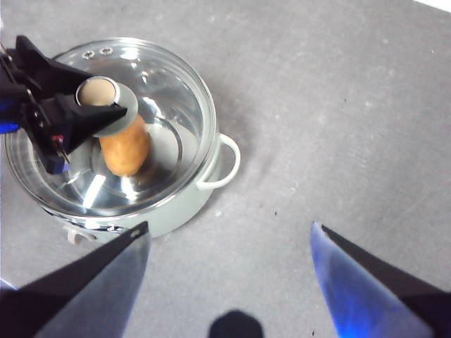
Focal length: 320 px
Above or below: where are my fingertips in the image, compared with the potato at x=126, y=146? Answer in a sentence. The fingertips appear below the potato at x=126, y=146 in the image.
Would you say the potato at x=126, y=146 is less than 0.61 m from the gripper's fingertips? yes
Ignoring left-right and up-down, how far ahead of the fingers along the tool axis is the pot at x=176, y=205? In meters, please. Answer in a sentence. Counting only the direction the gripper points, the pot at x=176, y=205 is ahead of the jaw tips by 0.212 m.
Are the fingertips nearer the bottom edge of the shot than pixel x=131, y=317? No.
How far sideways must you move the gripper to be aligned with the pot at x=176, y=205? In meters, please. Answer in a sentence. Centering the tool tip on the pot at x=176, y=205 calls for a sideways translation of 0.063 m left.
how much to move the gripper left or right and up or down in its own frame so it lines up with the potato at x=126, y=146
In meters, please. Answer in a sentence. To center the potato at x=126, y=146 on the tool axis, the gripper moves 0.130 m left and 0.046 m down.
